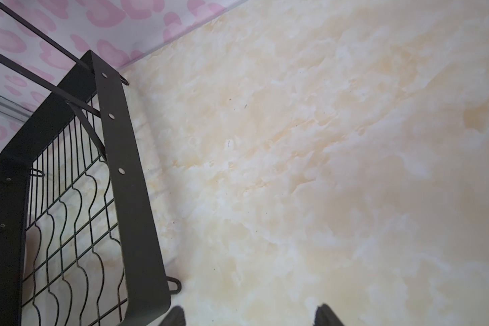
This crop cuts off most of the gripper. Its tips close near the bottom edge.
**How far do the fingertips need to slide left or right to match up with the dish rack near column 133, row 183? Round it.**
Just about 0.14 m to the left.

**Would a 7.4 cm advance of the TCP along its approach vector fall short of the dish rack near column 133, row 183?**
yes

